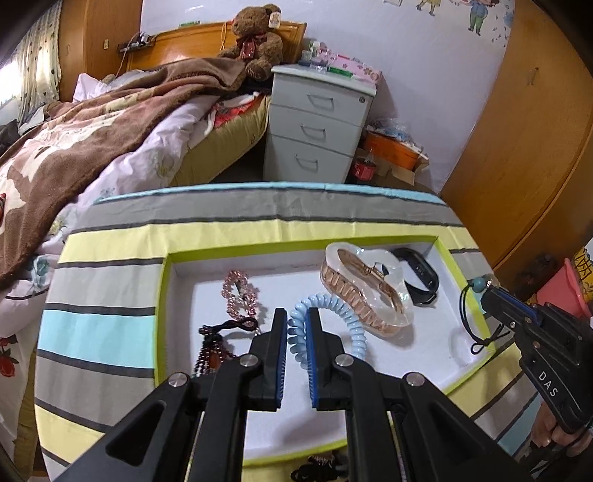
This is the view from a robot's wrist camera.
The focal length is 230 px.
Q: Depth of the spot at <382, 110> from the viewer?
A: 1081mm or so.
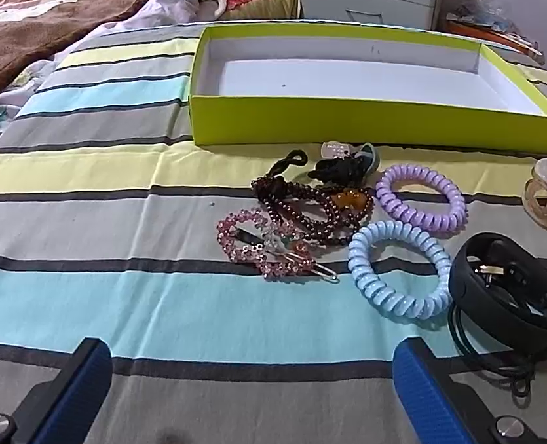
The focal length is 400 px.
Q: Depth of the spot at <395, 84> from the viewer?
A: 320mm or so.
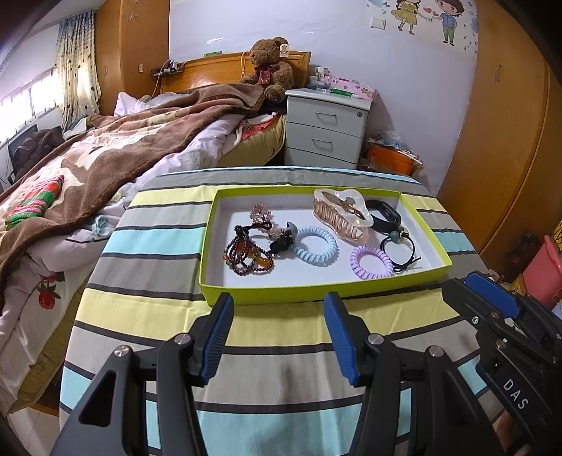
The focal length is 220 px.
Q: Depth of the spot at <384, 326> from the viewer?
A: 181mm or so.
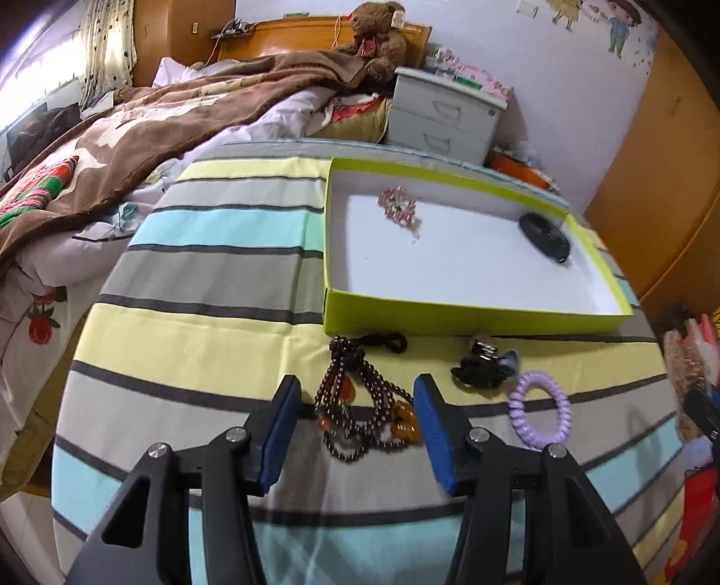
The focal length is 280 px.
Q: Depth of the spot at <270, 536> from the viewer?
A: 85mm or so.
